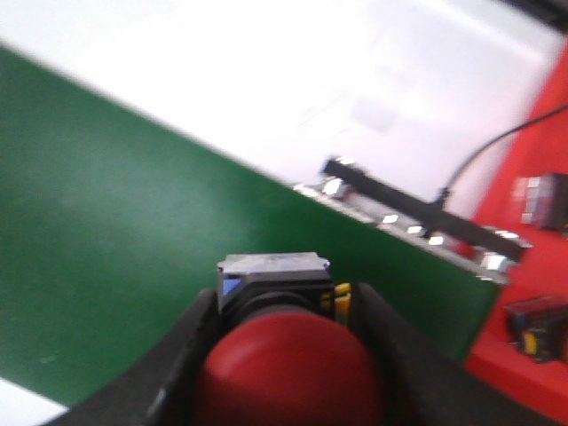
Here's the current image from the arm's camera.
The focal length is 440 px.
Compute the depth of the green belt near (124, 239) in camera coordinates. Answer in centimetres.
22.3cm from the camera.
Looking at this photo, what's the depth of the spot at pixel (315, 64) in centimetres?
About 29.4cm.
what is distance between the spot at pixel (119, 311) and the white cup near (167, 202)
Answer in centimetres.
I can't tell, because I don't see any white cup.
